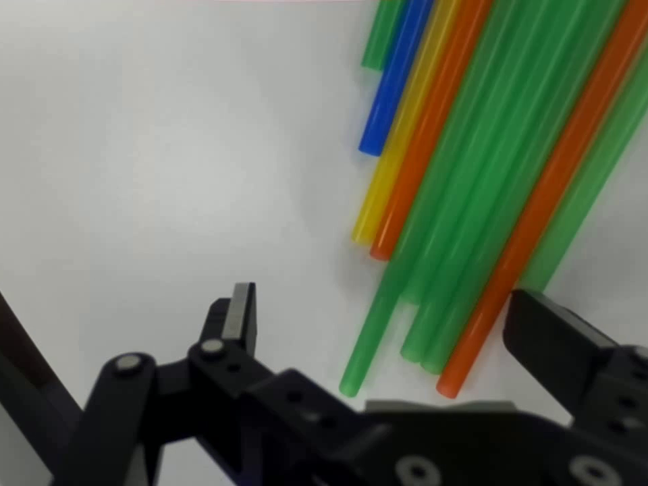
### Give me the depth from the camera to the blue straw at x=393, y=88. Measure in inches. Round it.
6 inches.

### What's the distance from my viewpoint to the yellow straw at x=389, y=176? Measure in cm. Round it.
16 centimetres.

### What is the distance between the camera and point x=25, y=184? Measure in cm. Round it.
22 centimetres.

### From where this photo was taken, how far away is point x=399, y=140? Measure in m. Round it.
0.15 metres.

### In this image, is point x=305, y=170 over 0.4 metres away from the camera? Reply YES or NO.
NO.

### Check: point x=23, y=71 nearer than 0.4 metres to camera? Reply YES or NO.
YES.

